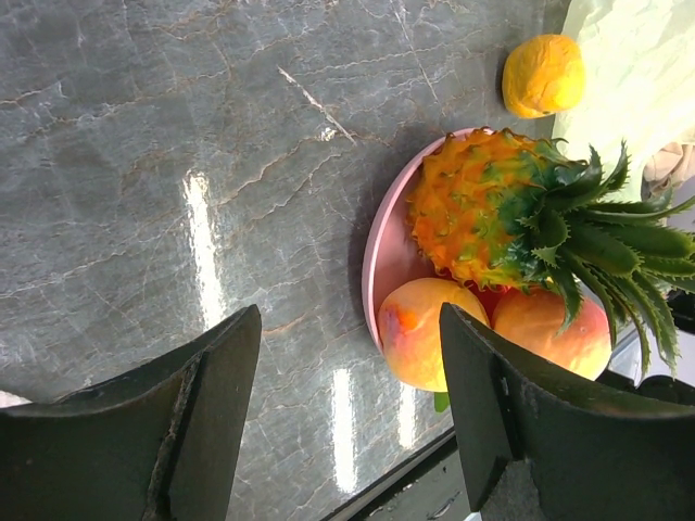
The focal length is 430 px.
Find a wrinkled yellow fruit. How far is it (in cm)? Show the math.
Position in the image: (544, 76)
Endpoints: (533, 38), (551, 113)
Apparent size = √((551 - 533)² + (113 - 38)²) = 77 px
Real size ≈ 6.0 cm
Depth = focal length × real size / apparent size = 430 × 6.0 / 77 = 33.5 cm
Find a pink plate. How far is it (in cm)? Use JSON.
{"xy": [394, 263], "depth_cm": 31.2}
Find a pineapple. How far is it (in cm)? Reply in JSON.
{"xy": [505, 212], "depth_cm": 22.3}
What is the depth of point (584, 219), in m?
0.21
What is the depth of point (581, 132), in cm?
39.3
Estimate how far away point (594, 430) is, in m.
0.06
